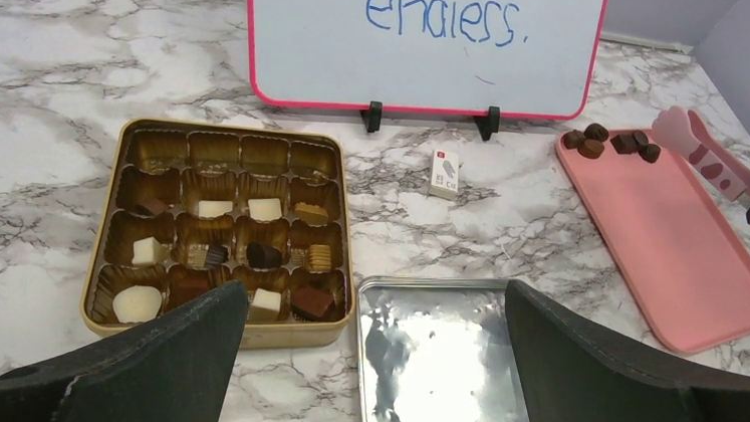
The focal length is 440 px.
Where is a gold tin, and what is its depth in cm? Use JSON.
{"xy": [186, 164], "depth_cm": 37.5}
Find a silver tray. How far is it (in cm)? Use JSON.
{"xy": [446, 421], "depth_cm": 36.3}
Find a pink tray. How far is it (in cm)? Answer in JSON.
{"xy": [703, 292], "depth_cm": 52.4}
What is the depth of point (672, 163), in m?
0.636
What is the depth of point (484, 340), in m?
0.410
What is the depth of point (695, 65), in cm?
82.3
